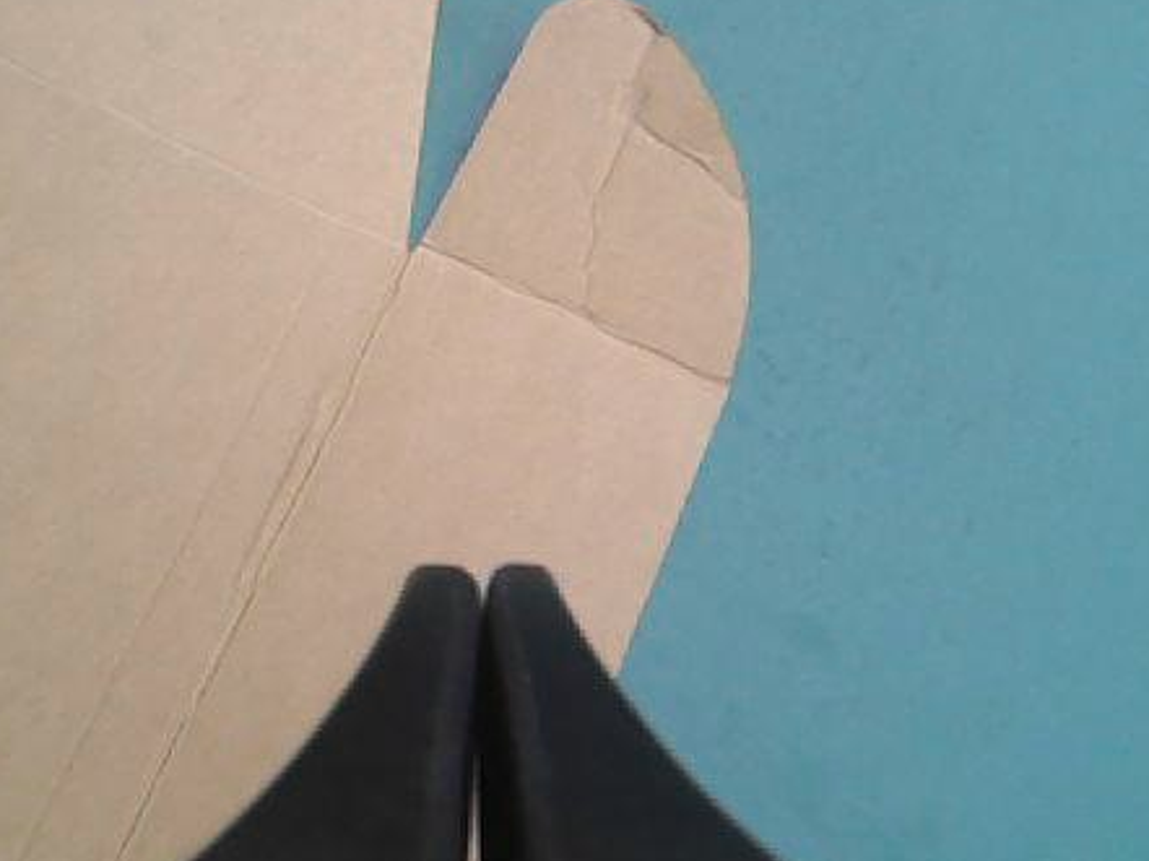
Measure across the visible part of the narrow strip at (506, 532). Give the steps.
Physical size ≈ 9.7 cm
Edges: (328, 445), (646, 600)
Apparent size = √((646 − 328)² + (600 − 445)²) = 354 px
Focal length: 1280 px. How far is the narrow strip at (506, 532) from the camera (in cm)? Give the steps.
Depth = focal length × physical size / apparent size = 1280 × 9.7 / 354 = 35.1 cm
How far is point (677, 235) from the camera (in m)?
0.379
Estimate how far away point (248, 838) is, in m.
0.075
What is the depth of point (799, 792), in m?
0.345
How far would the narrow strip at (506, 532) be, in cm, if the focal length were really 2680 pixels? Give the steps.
Depth = focal length × physical size / apparent size = 2680 × 9.7 / 354 = 73.4 cm
